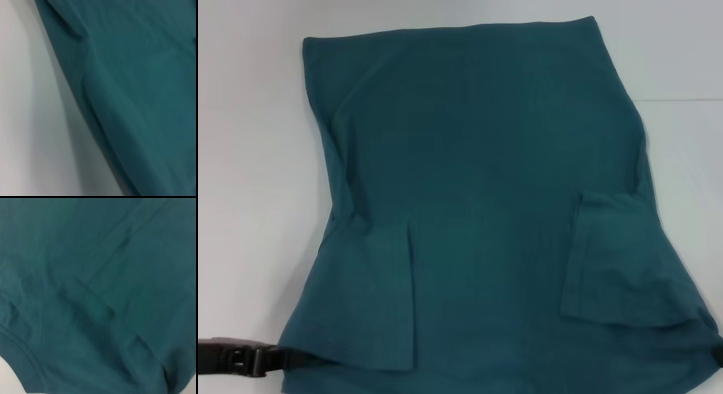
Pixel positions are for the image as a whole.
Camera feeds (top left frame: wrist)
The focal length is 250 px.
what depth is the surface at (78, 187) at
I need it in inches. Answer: about 8 inches
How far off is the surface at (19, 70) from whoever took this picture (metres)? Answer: about 0.23 metres
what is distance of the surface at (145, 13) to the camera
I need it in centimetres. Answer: about 41 centimetres
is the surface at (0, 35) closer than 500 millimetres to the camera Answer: yes
